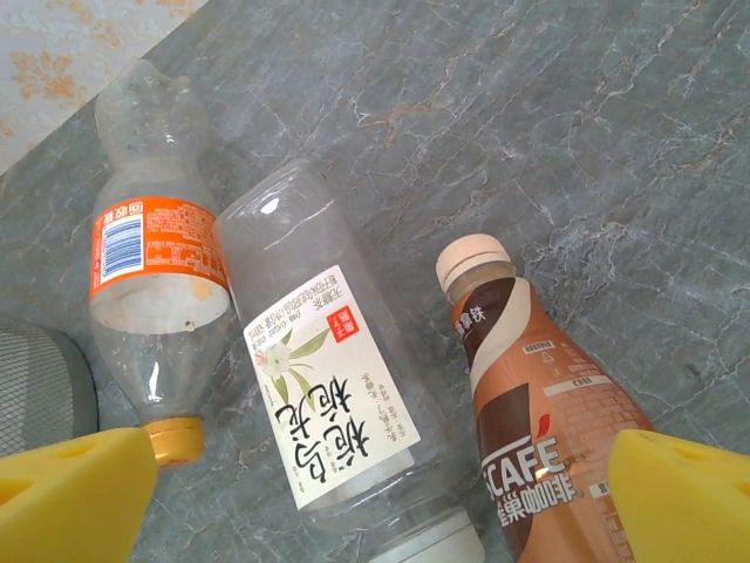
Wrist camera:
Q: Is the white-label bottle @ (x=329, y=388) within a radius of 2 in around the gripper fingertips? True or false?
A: False.
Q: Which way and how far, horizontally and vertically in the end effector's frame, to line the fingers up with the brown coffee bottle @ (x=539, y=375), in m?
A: 0.053 to the right; 0.023 down
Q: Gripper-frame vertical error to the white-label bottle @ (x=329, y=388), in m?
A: 0.045 down
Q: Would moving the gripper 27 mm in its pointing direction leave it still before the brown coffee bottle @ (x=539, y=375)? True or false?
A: True.
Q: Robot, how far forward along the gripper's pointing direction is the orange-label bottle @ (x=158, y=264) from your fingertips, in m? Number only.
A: 0.140
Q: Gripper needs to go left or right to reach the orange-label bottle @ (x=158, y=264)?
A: left
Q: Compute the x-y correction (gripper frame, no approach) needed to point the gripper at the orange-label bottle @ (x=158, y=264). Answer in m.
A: 0.111 to the left; 0.022 down
